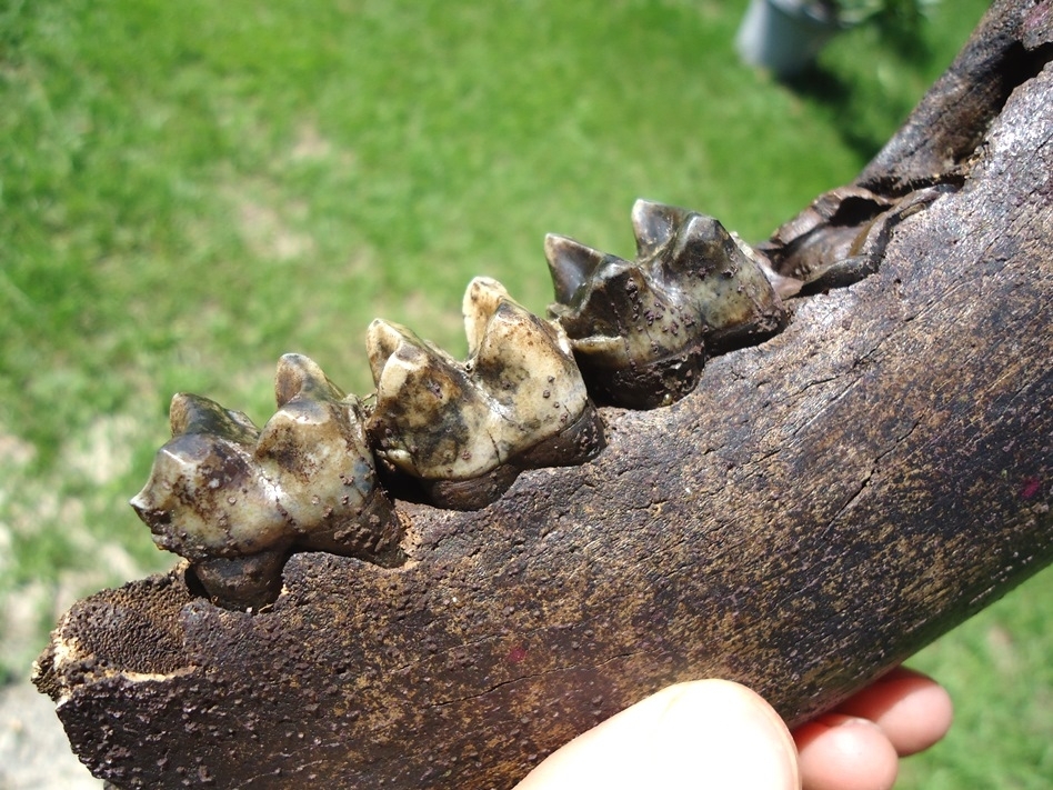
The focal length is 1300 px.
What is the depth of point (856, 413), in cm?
14.3
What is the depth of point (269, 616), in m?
0.138
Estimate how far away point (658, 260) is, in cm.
14.6
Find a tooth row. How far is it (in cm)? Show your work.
Location: (451, 405)
Opposite edges: (158, 542), (766, 267)
Apparent size = √((766 - 158)² + (542 - 267)²) = 667 px
Actual size ≈ 7.1 cm
Depth = focal length · actual size / apparent size = 1300 · 7.1 / 667 = 13.8 cm
